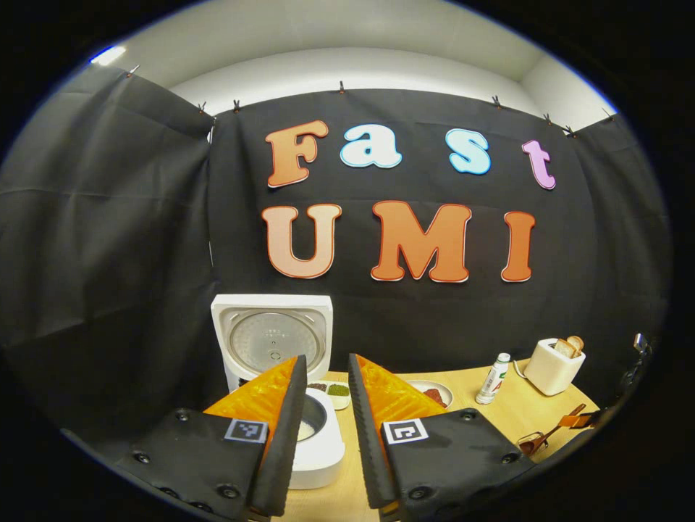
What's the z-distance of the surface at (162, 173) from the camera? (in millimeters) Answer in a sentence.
In camera coordinates, the surface at (162, 173) has a depth of 636 millimeters.
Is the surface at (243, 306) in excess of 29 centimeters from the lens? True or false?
True.
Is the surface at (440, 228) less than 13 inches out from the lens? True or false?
False.
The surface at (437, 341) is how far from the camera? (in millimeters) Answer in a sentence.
In this image, the depth of the surface at (437, 341) is roughly 812 millimeters.
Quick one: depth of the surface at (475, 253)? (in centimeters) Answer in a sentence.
Relative to the camera, the surface at (475, 253) sits at a depth of 76.9 centimeters.
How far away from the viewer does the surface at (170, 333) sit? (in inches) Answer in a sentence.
From the lens, the surface at (170, 333) is about 25.8 inches away.
